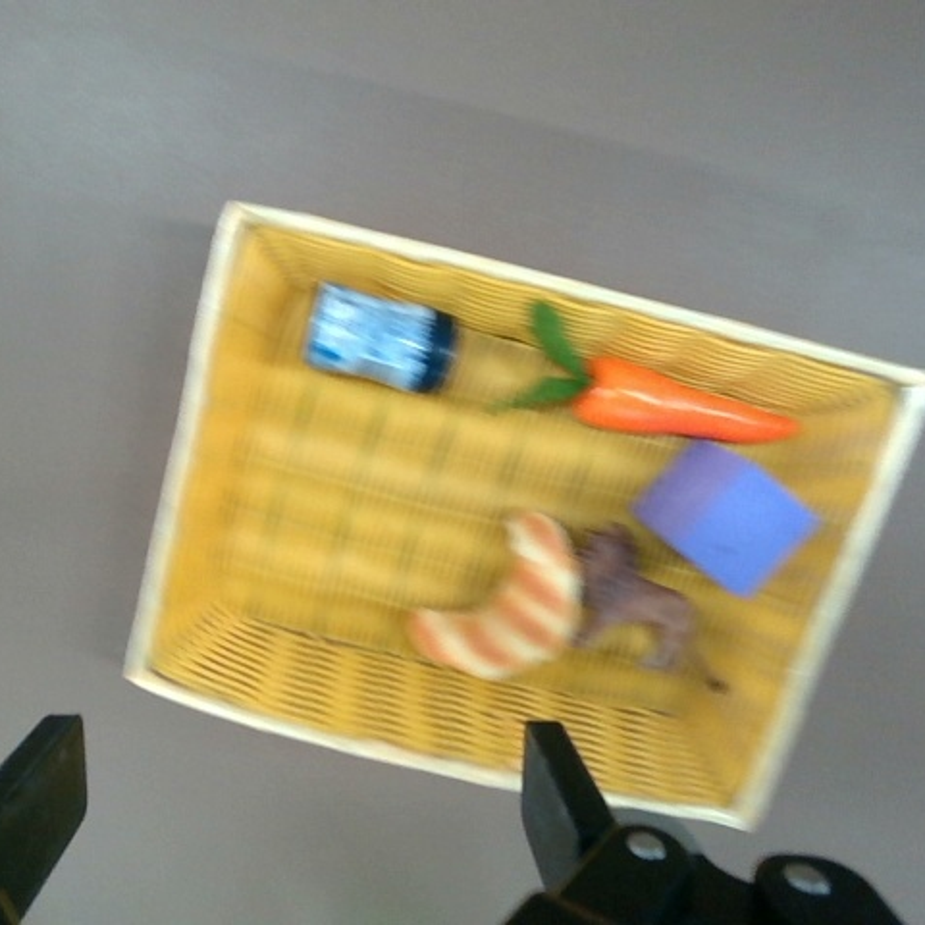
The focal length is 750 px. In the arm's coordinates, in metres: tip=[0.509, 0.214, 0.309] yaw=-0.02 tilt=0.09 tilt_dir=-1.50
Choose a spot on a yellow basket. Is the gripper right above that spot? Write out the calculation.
Yellow basket: at (332, 502)
Going straight down, the gripper lands at: (334, 459)
Gap right in the image ≈ -0.002 m
Gap up in the image ≈ -0.027 m
Image right, in the arm's axes = (cos(yaw), sin(yaw)) = (cos(-0.02), sin(-0.02)) = (1.000, -0.020)
Image up, in the arm's axes = (-sin(yaw), cos(yaw)) = (0.020, 1.000)
Move = gap right × image right + gap up × image up = -0.002 × (1.000, -0.020) + (-0.027) × (0.020, 1.000) = (-0.003, -0.027) m
Target = tip + move = (0.509, 0.214) + (-0.003, -0.027) = (0.506, 0.187) m
Length of the move = √((-0.003)² + (-0.027)²) = 0.027 m
Lined up (within 0.02 m)? 0.027 ≥ 0.02, so no
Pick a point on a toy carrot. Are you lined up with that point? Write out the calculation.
Toy carrot: at (623, 396)
Going straight down, the gripper lands at: (334, 459)
Gap right in the image ≈ 0.165 m
Gap up in the image ≈ 0.042 m
Image right, in the arm's axes = (cos(yaw), sin(yaw)) = (cos(-0.02), sin(-0.02)) = (1.000, -0.020)
Image up, in the arm's axes = (-sin(yaw), cos(yaw)) = (0.020, 1.000)
Move = gap right × image right + gap up × image up = 0.165 × (1.000, -0.020) + 0.042 × (0.020, 1.000) = (0.166, 0.039) m
Target = tip + move = (0.509, 0.214) + (0.166, 0.039) = (0.675, 0.253) m
Length of the move = √(0.166² + 0.039²) = 0.171 m
Lined up (within 0.02 m)? 0.171 ≥ 0.02, so no
